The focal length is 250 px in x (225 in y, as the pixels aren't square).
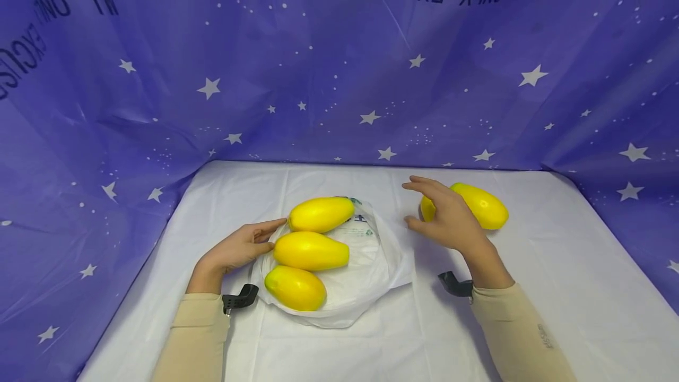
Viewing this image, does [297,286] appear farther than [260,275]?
No

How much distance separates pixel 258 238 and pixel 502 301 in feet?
1.333

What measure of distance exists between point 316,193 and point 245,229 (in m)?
0.221

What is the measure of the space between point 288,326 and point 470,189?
0.479 meters

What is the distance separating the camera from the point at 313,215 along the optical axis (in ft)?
1.644

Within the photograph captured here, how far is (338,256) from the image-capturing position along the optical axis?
0.456 m

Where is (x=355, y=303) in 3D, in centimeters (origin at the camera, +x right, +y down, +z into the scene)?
(2.5, 21.0, 41.8)

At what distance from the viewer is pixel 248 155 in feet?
2.175

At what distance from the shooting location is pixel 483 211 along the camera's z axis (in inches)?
20.01

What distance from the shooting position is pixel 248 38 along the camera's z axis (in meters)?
0.402

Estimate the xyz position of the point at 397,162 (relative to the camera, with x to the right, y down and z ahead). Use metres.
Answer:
(0.149, -0.086, 0.659)

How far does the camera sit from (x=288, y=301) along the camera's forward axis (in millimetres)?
403

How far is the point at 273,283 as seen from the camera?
40.8cm

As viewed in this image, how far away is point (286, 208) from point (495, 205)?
1.497 feet

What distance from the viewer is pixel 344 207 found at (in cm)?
53.4

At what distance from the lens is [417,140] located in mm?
599

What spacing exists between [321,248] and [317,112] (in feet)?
1.014

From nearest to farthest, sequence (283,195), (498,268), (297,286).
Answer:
(498,268) < (297,286) < (283,195)

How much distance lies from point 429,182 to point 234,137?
0.491 meters

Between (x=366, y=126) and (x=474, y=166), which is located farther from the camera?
(x=474, y=166)

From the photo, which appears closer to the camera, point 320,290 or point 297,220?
point 320,290

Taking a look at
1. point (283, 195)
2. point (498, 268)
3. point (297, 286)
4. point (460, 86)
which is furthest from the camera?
point (283, 195)

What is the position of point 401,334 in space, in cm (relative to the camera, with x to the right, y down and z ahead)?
(10.2, 26.9, 42.1)
